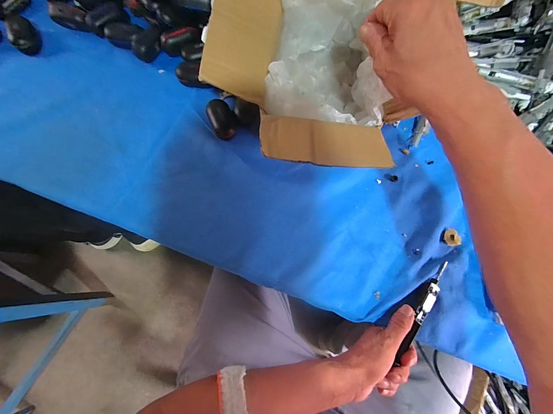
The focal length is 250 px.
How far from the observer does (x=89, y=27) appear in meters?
0.428

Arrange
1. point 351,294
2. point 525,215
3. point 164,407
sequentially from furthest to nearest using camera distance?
point 351,294 → point 164,407 → point 525,215

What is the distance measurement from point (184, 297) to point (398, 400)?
2.527ft

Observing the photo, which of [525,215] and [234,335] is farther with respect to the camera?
[234,335]

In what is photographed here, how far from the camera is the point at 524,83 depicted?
37.7 centimetres

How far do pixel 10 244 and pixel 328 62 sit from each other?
0.912 meters

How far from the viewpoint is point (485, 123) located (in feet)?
0.589

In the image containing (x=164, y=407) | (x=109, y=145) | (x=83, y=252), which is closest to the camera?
(x=164, y=407)

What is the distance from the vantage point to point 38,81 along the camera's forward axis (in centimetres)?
42.7

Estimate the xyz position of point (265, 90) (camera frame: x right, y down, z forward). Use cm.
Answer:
(-1.3, -14.2, 30.2)

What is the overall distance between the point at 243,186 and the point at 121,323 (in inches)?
34.07

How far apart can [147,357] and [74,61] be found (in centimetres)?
92.2

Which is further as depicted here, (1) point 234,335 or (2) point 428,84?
(1) point 234,335

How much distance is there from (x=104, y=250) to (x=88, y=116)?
29.82 inches

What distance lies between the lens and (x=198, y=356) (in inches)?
15.96

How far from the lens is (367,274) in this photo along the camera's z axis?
13.91 inches

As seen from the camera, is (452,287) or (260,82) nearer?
(260,82)

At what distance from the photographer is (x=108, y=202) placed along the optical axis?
1.228ft

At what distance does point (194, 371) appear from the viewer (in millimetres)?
398

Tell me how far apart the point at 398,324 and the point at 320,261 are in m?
0.122

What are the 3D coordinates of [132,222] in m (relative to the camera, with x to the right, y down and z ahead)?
(-0.215, 0.023, 0.370)

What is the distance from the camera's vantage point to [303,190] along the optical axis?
0.374 metres

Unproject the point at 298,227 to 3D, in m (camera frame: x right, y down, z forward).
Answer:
(0.032, 0.030, 0.366)
